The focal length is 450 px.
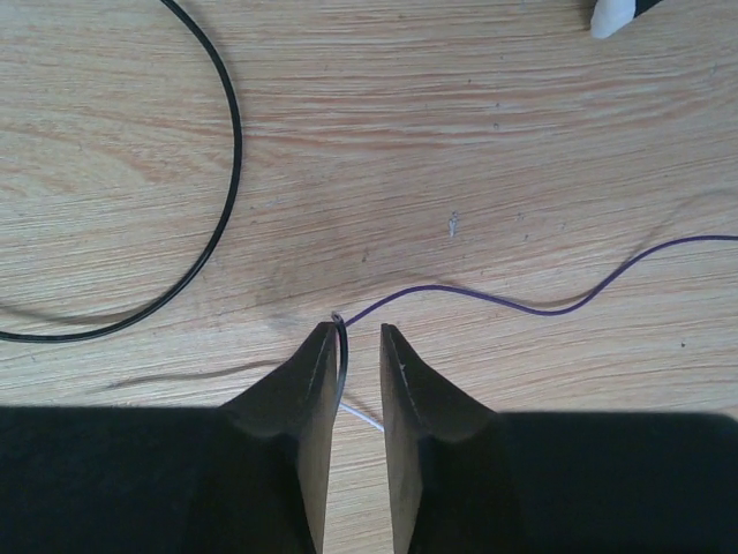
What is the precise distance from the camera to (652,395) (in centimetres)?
21.7

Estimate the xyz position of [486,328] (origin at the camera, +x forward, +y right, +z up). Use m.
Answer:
(0.189, 0.047, -0.020)

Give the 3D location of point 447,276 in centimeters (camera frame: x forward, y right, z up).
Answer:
(17.9, 3.0, 0.1)

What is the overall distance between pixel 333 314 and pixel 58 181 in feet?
0.332

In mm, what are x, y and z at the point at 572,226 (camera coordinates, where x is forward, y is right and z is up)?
(185, 82, 22)

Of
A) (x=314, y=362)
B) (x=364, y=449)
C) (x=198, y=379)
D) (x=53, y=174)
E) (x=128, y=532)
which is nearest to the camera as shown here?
(x=128, y=532)

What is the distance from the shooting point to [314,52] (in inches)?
5.86

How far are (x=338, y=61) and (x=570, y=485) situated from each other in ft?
0.495

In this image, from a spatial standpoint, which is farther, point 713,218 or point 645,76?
point 713,218

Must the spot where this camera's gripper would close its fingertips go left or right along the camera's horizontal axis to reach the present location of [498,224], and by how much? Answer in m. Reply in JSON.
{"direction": "right", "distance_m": 0.055}

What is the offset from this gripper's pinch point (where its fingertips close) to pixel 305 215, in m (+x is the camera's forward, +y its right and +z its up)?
(0.013, -0.018, 0.041)

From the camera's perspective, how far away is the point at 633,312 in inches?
7.97

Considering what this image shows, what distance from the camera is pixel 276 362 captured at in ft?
0.570

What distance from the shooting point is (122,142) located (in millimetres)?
144

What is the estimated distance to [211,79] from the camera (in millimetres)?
145

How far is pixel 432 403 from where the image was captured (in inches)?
3.23

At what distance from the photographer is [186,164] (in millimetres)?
150

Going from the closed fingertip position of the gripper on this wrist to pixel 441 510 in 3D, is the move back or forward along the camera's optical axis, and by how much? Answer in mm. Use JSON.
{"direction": "back", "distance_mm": 96}

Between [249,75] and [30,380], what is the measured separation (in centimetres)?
12.9

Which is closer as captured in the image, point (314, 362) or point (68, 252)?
point (314, 362)

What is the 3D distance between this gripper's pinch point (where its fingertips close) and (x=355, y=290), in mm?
28

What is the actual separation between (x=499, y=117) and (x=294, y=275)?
96 millimetres

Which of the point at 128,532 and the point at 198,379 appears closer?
the point at 128,532

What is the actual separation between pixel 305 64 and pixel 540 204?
0.103 meters

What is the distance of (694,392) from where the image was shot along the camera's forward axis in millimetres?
222

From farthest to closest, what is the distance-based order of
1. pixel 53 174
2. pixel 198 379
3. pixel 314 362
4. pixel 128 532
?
pixel 198 379
pixel 53 174
pixel 314 362
pixel 128 532

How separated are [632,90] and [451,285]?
0.104 meters
